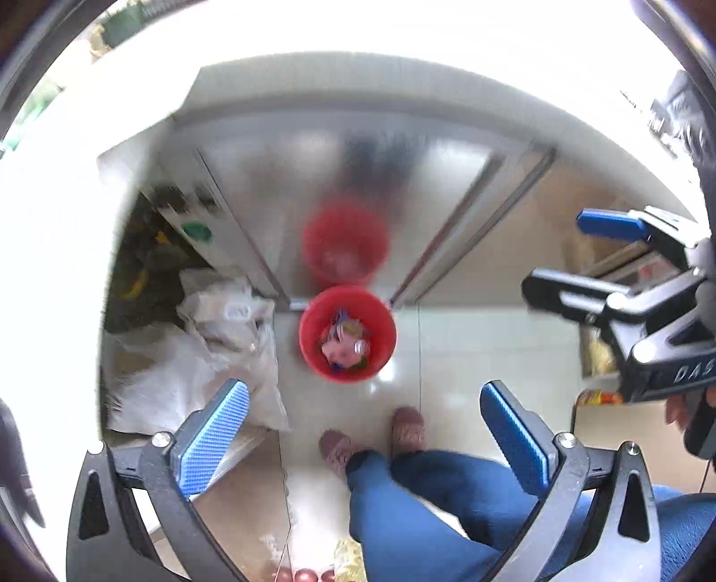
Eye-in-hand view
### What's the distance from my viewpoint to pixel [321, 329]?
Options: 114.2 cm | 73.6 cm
73.6 cm

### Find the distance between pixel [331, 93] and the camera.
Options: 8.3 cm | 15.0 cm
15.0 cm

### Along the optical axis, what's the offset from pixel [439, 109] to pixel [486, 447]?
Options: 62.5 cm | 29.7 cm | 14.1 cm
62.5 cm

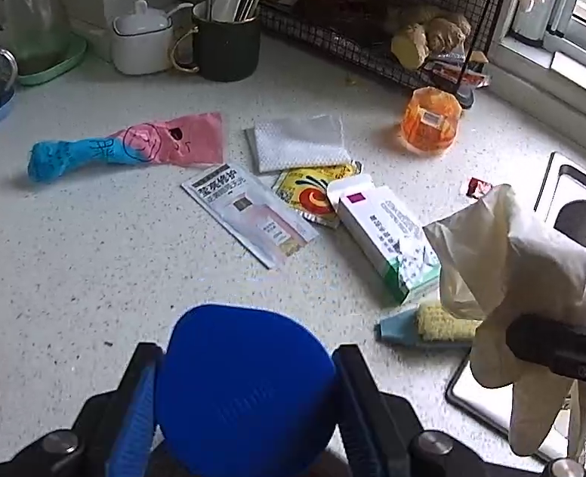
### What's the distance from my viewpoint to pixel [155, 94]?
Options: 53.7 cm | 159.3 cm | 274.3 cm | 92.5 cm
53.7 cm

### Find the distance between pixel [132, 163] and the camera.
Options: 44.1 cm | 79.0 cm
44.1 cm

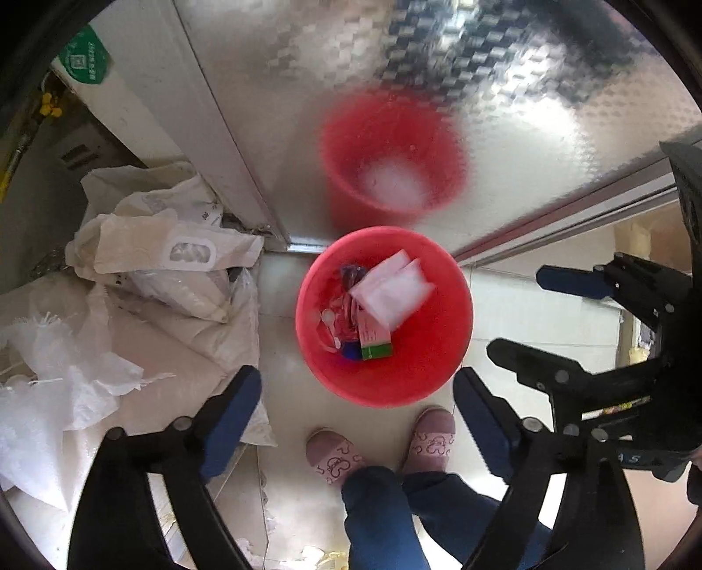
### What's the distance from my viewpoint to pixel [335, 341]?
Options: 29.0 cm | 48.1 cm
48.1 cm

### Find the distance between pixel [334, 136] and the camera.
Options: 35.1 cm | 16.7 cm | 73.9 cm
16.7 cm

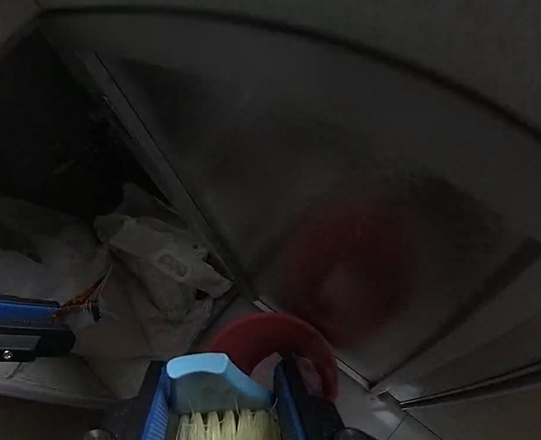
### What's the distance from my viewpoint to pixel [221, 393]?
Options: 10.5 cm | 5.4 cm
10.5 cm

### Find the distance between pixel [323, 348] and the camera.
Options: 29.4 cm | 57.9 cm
57.9 cm

